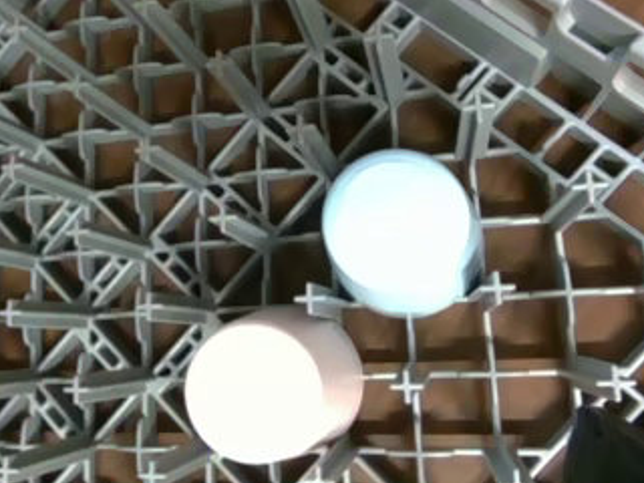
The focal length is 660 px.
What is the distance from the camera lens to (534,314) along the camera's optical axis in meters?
0.353

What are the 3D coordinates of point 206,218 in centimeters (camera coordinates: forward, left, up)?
(37.6, 6.8, 1.4)

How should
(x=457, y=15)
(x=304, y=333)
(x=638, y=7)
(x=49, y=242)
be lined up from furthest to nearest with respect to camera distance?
(x=49, y=242)
(x=638, y=7)
(x=457, y=15)
(x=304, y=333)

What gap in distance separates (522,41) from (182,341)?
0.763 feet

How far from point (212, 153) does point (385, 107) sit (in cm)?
10.4

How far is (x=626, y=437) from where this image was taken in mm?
86

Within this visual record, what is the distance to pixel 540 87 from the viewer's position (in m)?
0.354

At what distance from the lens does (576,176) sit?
343 millimetres

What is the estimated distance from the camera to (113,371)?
35.5cm

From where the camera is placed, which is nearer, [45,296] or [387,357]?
[387,357]

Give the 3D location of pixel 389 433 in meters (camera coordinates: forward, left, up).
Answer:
(0.353, -0.034, -0.101)

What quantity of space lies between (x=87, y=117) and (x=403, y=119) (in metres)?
0.192

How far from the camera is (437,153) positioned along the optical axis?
368mm

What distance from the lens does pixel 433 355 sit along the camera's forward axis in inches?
14.04

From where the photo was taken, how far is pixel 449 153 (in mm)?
362

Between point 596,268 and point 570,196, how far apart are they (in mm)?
40

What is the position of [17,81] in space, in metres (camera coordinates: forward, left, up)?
(0.417, 0.206, 0.109)

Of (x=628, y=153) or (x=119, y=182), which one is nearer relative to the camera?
(x=628, y=153)

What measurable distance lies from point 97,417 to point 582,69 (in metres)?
0.314

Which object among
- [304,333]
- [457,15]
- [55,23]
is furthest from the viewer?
[55,23]

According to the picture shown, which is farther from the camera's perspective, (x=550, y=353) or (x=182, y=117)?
(x=182, y=117)

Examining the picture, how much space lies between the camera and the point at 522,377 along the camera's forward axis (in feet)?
1.143

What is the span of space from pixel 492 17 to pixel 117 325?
0.865 feet
